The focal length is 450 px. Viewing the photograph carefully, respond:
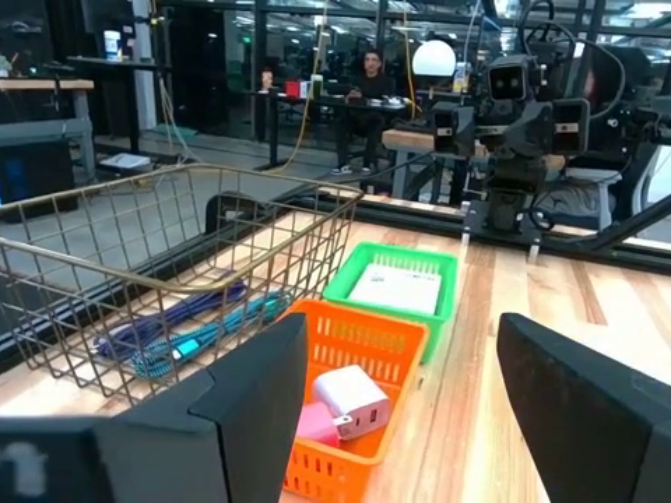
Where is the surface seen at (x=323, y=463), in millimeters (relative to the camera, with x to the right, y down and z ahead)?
(-6, 116, 248)

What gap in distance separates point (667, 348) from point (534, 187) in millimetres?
300

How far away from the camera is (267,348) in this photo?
8.5 cm

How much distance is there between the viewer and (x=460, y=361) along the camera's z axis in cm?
41.4

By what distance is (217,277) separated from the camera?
541 mm

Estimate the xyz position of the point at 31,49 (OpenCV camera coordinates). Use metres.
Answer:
(-2.140, -1.427, 3.331)

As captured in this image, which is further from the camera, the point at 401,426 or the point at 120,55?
the point at 120,55

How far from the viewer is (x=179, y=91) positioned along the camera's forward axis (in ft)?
15.47

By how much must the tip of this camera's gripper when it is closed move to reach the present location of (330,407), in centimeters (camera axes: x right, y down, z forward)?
(-2.0, 8.9, 20.8)

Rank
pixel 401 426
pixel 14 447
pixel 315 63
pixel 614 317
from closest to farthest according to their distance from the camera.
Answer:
pixel 14 447
pixel 401 426
pixel 614 317
pixel 315 63

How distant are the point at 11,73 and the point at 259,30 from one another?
2.02 m

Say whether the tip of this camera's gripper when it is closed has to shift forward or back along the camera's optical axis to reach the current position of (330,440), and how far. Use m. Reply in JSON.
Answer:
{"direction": "forward", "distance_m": 0.168}

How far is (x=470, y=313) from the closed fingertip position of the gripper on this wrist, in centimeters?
41.8

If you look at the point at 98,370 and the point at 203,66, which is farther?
the point at 203,66

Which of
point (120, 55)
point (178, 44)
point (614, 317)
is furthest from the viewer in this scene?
point (178, 44)

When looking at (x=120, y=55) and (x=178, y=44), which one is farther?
(x=178, y=44)

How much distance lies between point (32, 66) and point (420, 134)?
297.0 centimetres

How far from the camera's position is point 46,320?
400 mm

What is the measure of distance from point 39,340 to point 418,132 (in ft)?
6.30

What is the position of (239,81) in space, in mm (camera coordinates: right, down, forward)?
(-935, -1673, 4537)

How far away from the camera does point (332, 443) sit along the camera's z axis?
277mm

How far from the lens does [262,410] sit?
0.239 feet

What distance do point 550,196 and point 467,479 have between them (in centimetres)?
55.1

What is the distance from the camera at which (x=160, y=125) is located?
4.82 m

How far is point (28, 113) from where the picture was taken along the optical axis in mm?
3371

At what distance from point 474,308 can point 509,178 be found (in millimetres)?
260

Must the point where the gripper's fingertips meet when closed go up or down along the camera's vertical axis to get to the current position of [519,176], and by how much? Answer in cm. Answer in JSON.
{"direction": "up", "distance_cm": 13.3}
